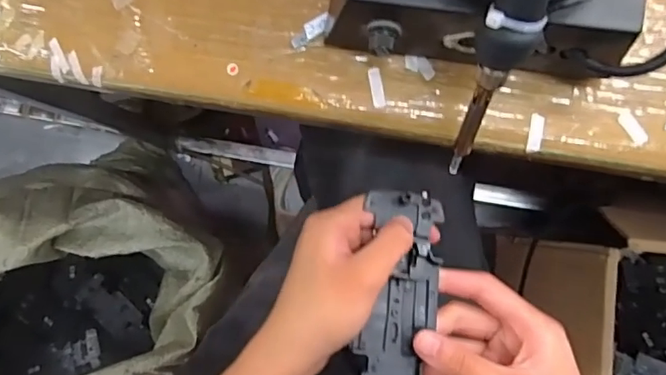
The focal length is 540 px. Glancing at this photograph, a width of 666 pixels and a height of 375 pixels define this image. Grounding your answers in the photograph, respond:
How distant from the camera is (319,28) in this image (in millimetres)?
276

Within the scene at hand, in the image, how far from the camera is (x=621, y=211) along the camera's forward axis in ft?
2.392

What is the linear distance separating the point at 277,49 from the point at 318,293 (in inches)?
5.18

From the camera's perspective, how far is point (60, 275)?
2.411 feet

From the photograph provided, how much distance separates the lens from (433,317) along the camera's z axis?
0.316 meters

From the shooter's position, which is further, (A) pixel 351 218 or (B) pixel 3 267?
(B) pixel 3 267

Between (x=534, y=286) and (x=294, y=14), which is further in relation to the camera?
(x=534, y=286)

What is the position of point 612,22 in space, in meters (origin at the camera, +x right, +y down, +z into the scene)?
(0.114, -0.068, 0.225)

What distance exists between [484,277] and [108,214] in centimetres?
40.8

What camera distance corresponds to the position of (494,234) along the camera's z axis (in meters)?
0.866

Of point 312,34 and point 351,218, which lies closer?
point 312,34

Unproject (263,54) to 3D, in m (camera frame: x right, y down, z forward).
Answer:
(-0.037, -0.071, 0.279)

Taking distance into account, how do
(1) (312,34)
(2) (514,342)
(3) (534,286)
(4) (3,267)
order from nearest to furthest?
(1) (312,34), (2) (514,342), (4) (3,267), (3) (534,286)

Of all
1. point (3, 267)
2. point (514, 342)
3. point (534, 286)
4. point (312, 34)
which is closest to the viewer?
point (312, 34)

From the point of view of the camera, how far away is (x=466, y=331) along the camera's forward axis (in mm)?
324

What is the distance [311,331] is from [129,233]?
1.147 ft

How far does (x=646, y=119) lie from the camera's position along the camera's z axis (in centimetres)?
27.5

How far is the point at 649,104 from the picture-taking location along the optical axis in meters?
0.276

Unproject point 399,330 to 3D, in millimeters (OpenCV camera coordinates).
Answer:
(35, 78, 310)

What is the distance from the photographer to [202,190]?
1.096 m

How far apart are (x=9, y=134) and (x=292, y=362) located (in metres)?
1.051

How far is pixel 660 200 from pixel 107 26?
69.5 centimetres

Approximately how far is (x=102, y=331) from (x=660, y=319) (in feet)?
2.445
